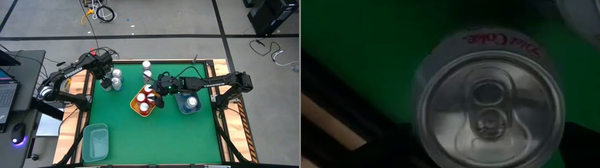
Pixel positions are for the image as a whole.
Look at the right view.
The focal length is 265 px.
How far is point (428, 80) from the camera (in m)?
0.096
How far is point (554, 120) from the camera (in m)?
0.099
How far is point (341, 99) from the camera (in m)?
0.227
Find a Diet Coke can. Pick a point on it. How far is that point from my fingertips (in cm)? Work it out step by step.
Where the fingertips would meet: at (486, 135), depth ≈ 11.0 cm
Diet Coke can: at (489, 107), depth ≈ 9.7 cm
Ahead = object depth - fingertip depth = 9.7 - 11.0 = -1.3 cm
Right of the fingertips ≈ 0.0 cm
Down from the fingertips ≈ -1.3 cm
Total distance = √(ahead² + right² + down²) = √((-1.3)² + 0.0² + (-1.3)²) = 1.8 cm
